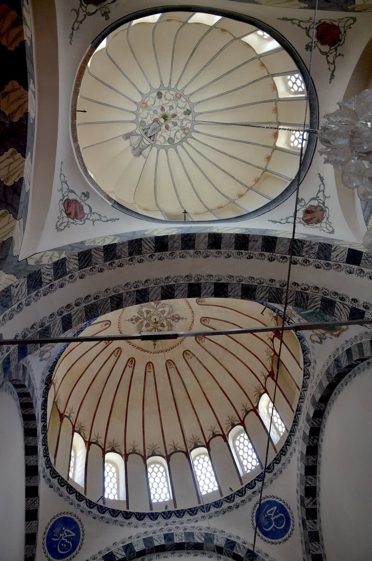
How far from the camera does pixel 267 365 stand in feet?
32.4

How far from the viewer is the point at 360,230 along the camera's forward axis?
6.65 meters

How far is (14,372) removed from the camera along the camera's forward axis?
6.30m

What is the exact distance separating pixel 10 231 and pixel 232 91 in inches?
184

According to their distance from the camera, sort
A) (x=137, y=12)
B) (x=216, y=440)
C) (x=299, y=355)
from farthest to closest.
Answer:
1. (x=216, y=440)
2. (x=299, y=355)
3. (x=137, y=12)

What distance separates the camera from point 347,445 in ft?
26.9

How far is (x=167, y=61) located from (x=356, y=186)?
187 inches

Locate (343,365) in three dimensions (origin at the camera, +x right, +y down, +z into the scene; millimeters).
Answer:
(2517, 1351, 7552)

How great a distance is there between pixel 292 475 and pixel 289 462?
0.74 feet

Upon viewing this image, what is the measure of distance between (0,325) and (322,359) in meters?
5.27

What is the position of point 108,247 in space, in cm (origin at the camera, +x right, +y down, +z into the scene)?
(-106, -45, 645)

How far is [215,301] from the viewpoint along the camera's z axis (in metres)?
9.72

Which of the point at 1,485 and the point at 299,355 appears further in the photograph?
the point at 299,355

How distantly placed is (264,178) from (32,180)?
12.7ft

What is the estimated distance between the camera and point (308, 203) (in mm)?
6979

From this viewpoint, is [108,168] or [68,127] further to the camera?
[108,168]

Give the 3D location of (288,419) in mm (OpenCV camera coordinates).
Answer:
(2014, 2735, 9297)

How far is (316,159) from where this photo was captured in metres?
6.87

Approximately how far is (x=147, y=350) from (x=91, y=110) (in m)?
5.19

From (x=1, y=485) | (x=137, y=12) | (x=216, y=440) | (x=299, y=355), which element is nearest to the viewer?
(x=137, y=12)

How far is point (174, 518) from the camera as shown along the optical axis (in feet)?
30.7

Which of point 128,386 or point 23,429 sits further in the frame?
point 128,386

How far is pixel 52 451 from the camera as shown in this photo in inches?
345
